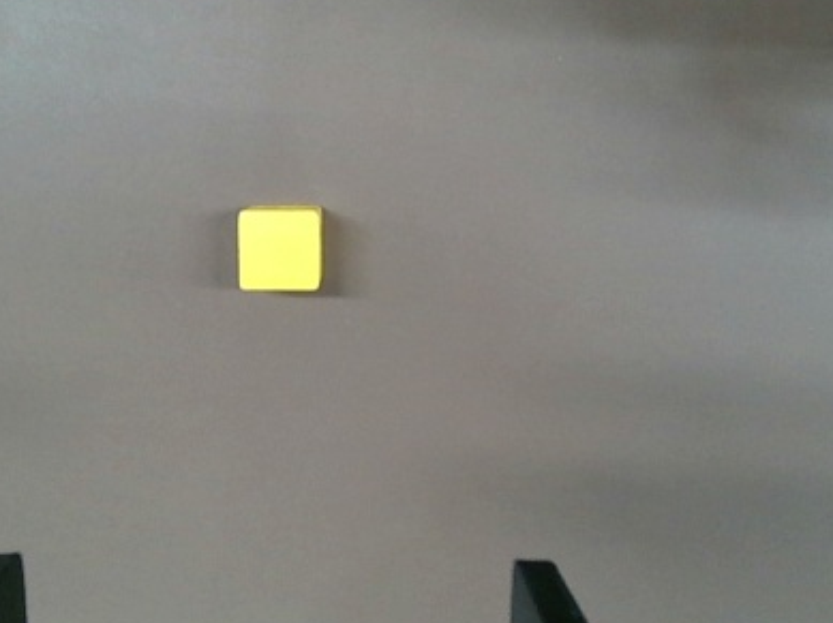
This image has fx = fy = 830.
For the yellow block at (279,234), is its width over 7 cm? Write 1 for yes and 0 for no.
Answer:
0
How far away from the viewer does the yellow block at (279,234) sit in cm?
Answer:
It's 51.0 cm away.
